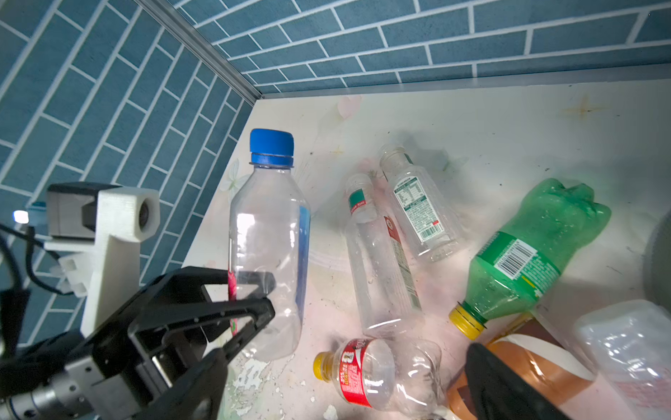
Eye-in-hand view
The green bottle at (533,255) and the point at (409,394) are 15.6 cm apart.
Comparing the green bottle at (533,255) with the point at (56,81), the nearer to the camera is the green bottle at (533,255).
In the real scene, the point at (601,22) and the point at (150,360) are separated by 48.9 cm, point to point.
The camera sees the point at (179,163) at a depth of 60.4 cm.
Straight-line distance, the point at (589,147) to the point at (179,163): 74.1 cm.
The vector from the point at (56,81) to the point at (261,185) has a length of 54.3 cm.
Of the point at (150,360) and the point at (589,147), the more distant from the viewpoint is the point at (589,147).
From where the picture was taken, the point at (601,22) is about 25.5 cm away.
